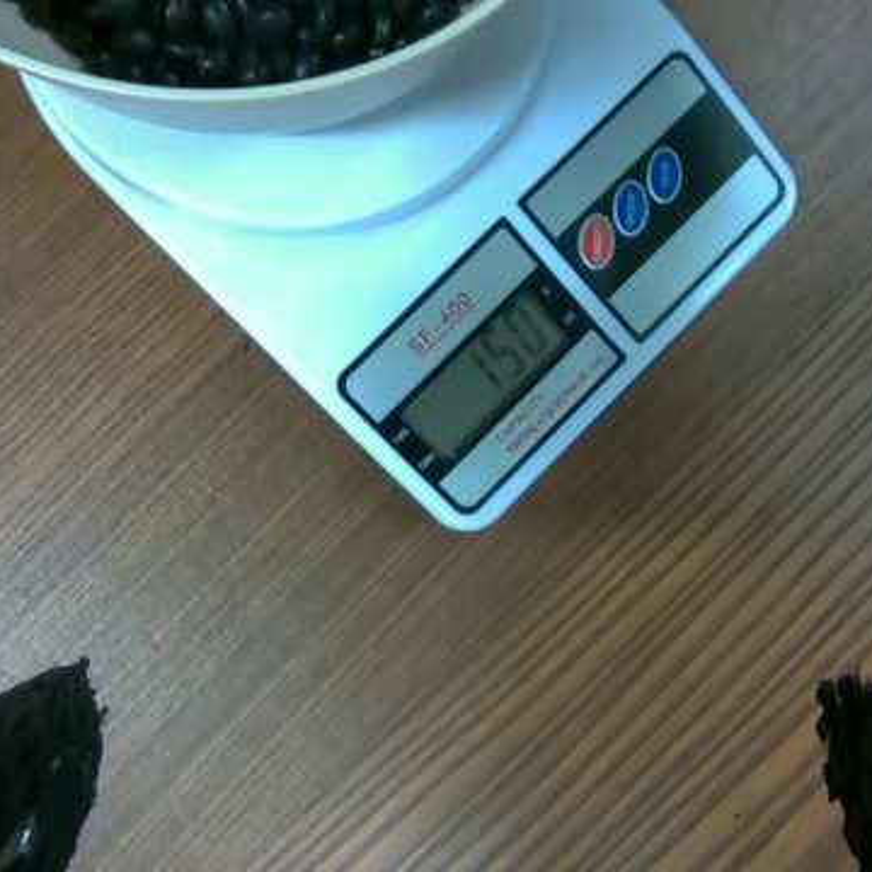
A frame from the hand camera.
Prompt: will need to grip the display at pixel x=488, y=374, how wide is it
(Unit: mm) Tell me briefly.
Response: It measures about 21 millimetres.

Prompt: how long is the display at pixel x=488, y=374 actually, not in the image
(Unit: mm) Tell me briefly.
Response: I'd put the display at pixel x=488, y=374 at 51 millimetres.

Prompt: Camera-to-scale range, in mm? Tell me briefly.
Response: Somewhere near 221 millimetres.

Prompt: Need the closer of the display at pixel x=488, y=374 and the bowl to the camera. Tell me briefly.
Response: The bowl is closest.

